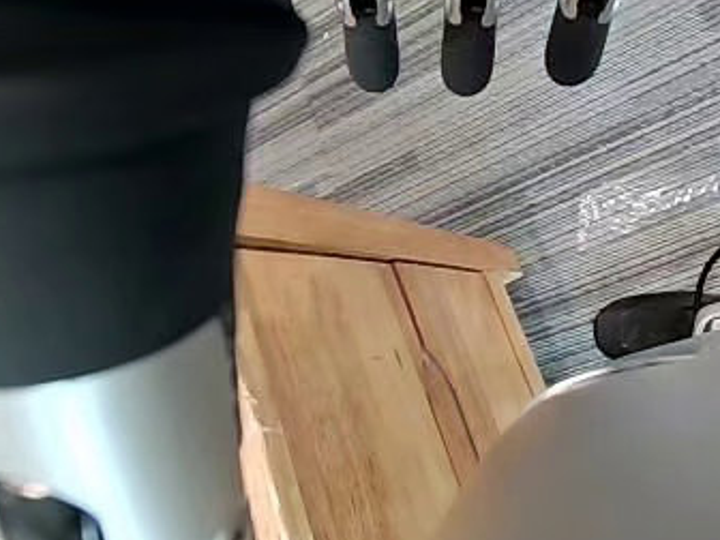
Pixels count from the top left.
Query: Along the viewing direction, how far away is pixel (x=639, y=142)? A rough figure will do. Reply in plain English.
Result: Roughly 0.63 m.
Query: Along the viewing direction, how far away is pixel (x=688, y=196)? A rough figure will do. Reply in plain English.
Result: Roughly 0.61 m.
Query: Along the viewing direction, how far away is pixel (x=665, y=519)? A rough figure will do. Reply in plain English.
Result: Roughly 0.12 m.
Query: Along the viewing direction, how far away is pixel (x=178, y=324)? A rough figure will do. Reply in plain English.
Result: Roughly 0.06 m.
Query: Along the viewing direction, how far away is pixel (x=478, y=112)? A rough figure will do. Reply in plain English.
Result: Roughly 0.72 m.
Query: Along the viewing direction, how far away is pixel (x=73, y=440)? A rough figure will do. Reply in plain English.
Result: Roughly 0.06 m.
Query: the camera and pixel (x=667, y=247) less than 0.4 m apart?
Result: no
